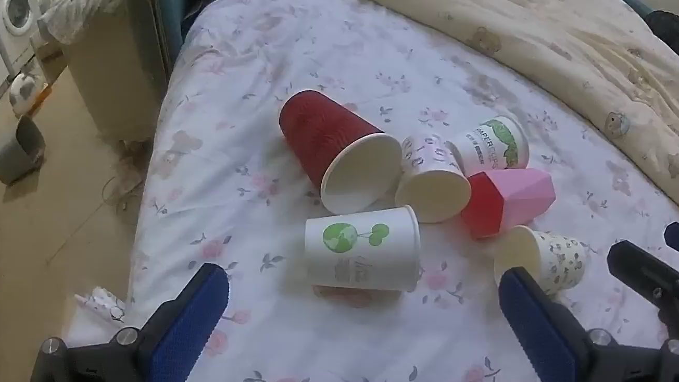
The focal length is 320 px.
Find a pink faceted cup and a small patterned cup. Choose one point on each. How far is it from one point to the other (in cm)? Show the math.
Pink faceted cup: at (510, 199), depth ≈ 26.9 cm
Small patterned cup: at (431, 181), depth ≈ 27.8 cm
Gap across the image ≈ 7.4 cm
Depth gap = 27.8 - 26.9 = 0.9 cm
Distance = √(gap across the image² + depth gap²) = √(7.4² + 0.9²) = 7.5 cm
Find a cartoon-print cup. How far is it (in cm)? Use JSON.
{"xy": [543, 259], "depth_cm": 22.5}
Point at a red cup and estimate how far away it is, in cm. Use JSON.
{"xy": [330, 149], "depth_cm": 26.2}
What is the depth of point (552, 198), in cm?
30.6
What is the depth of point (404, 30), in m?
0.580
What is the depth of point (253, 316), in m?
0.219
